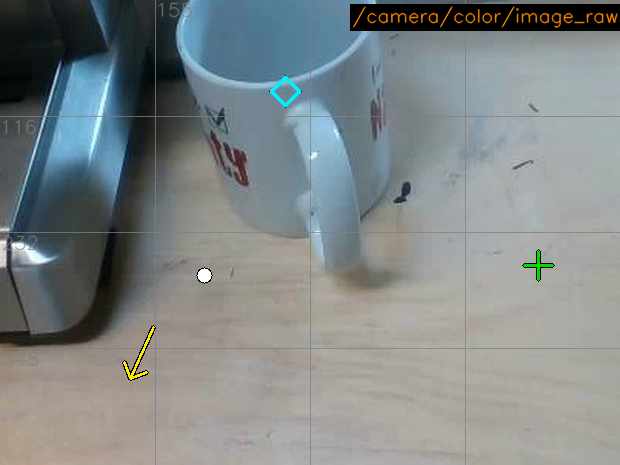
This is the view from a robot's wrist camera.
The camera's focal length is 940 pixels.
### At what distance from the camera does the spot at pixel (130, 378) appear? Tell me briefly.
Roughly 15.3 inches.

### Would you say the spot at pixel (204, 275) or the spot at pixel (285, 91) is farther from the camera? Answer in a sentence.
The spot at pixel (204, 275) lies farther out.

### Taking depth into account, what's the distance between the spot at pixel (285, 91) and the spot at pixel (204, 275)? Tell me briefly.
Estimated: 4.2 inches.

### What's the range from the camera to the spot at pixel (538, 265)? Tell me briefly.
About 15.7 inches.

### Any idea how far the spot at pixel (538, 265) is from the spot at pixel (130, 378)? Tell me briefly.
Roughly 7.0 inches in a straight line.

